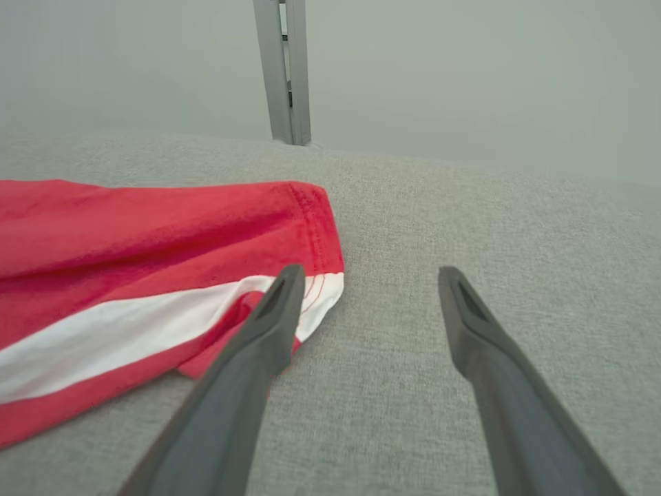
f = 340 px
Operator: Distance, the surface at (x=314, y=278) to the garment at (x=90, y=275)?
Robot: ~4.5 inches
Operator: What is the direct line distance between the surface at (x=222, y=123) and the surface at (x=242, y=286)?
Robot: Estimated: 22.7 inches.
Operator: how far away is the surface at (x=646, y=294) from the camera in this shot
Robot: Close to 7.6 inches.
